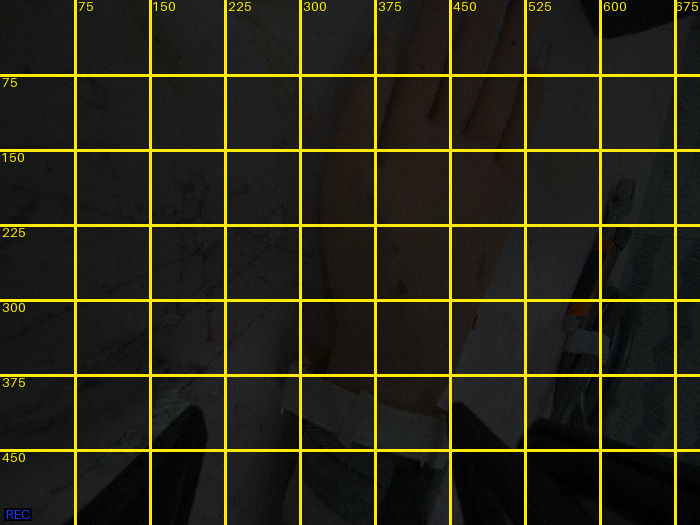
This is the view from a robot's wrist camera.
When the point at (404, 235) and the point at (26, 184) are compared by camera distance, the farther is the point at (404, 235).
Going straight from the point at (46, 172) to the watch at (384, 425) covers 13.0 centimetres.
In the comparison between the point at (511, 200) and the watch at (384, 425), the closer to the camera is the watch at (384, 425).
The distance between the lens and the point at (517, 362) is 29.7 centimetres.
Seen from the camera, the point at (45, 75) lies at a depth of 6.8 centimetres.
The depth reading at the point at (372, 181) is 11.2 centimetres.
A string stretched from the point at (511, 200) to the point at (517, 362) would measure 20.9 centimetres.
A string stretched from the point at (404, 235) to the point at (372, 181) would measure 2.3 centimetres.
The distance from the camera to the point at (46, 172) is 7.2 centimetres.
